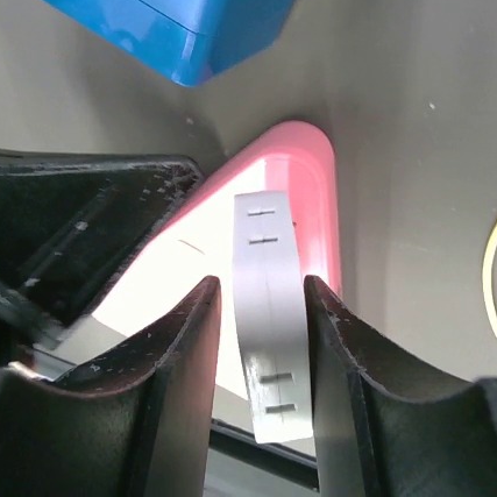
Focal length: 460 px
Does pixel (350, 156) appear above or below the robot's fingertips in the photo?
Above
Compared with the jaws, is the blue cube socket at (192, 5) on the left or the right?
Left
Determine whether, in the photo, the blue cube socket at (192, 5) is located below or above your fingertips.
Above
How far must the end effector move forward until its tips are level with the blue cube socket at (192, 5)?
27mm
